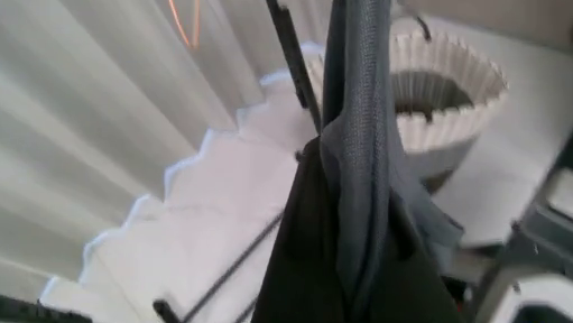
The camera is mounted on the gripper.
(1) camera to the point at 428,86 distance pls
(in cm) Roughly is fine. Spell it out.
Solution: one hundred twelve centimetres
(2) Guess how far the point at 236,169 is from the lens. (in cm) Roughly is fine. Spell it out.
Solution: one hundred forty-five centimetres
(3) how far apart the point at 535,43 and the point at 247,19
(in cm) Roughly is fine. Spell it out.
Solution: one hundred sixteen centimetres
